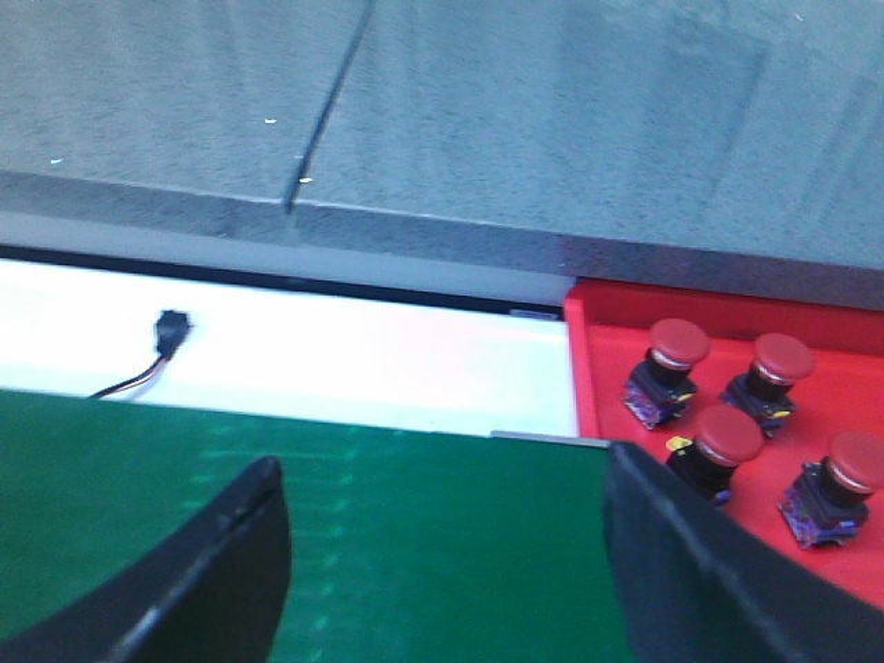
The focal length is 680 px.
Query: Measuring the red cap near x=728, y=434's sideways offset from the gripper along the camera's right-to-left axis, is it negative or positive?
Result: Negative.
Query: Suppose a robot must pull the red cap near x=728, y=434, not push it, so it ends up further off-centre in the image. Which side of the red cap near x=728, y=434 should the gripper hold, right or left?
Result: Right.
